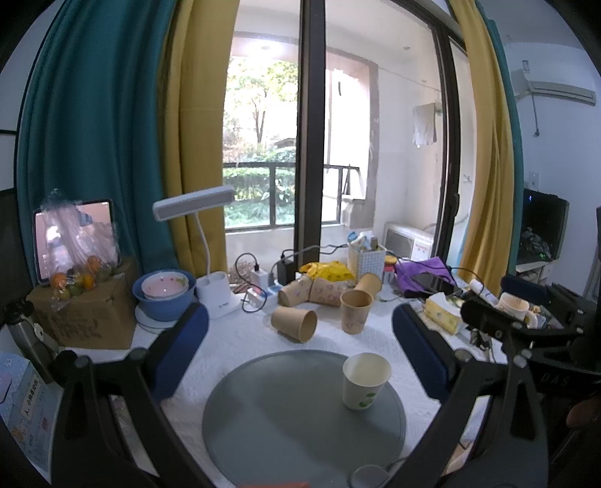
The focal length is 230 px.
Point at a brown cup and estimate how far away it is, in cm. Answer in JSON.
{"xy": [295, 323], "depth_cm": 44.0}
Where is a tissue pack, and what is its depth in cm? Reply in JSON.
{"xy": [443, 317], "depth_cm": 44.9}
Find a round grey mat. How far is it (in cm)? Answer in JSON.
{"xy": [278, 413], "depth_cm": 28.4}
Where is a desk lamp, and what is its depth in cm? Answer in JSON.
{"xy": [210, 285], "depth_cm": 54.1}
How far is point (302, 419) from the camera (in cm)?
27.4
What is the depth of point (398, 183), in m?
2.38
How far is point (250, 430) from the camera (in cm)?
24.8
